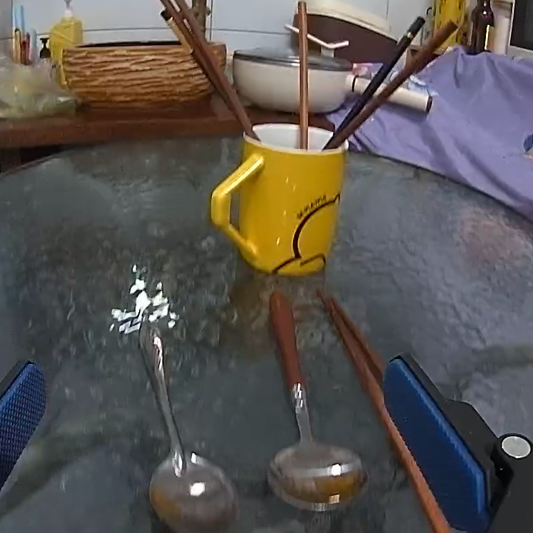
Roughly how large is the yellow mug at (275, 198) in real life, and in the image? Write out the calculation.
Actual size ≈ 13.2 cm
Edges: (265, 272), (286, 124)
Size in the image = √((286 - 265)² + (272 - 124)²) = 149 px
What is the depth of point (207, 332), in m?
0.282
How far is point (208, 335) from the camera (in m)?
0.279
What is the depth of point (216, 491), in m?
0.170
